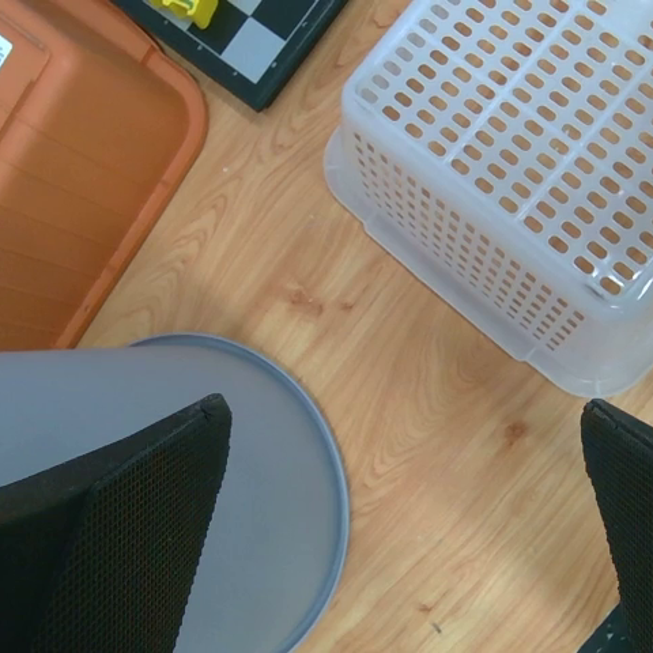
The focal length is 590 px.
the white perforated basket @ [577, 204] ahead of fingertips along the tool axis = 0.151 m.
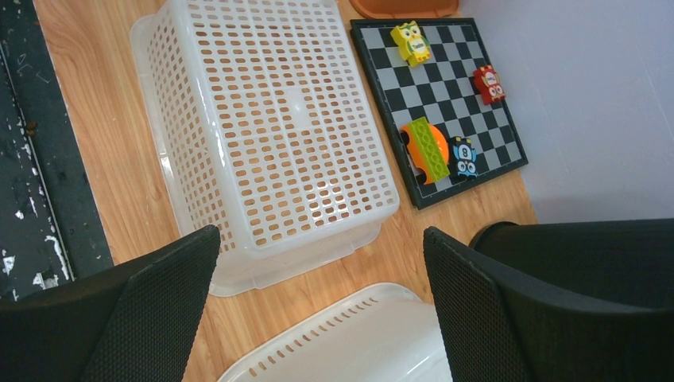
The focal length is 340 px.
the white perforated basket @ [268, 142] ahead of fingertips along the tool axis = 0.173 m.
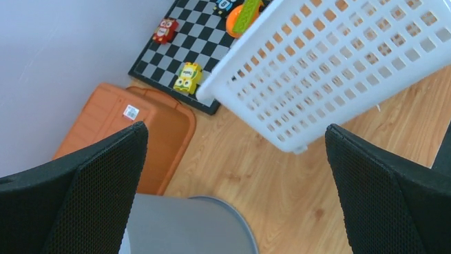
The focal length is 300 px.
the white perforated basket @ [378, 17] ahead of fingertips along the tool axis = 0.081 m.
